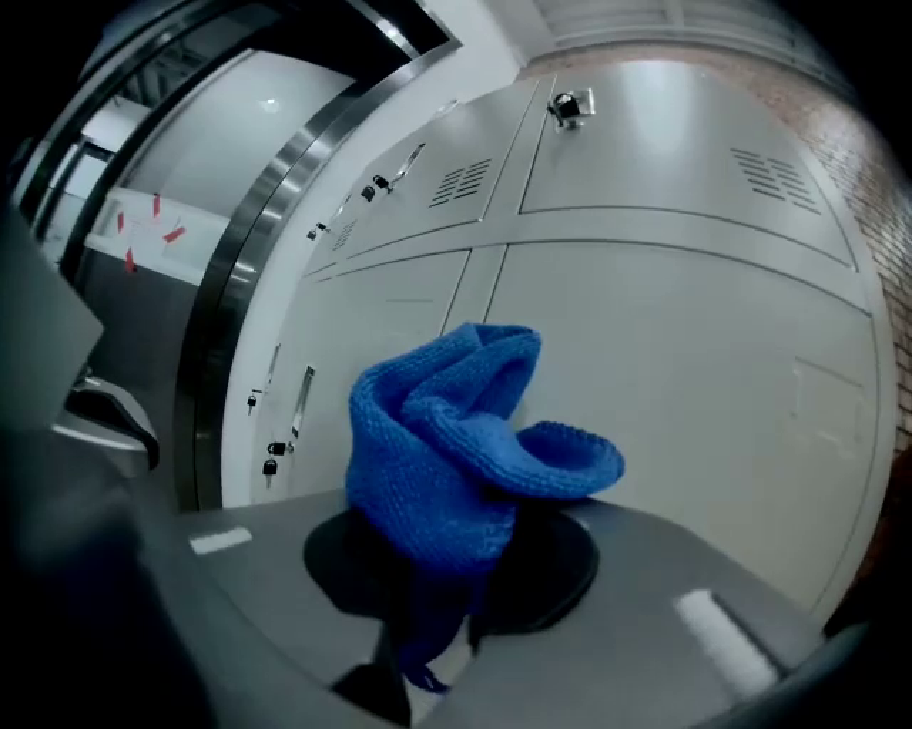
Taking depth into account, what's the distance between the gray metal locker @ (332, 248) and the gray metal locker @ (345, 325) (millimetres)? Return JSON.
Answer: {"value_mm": 273}
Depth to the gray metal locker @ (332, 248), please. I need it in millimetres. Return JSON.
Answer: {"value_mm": 386}
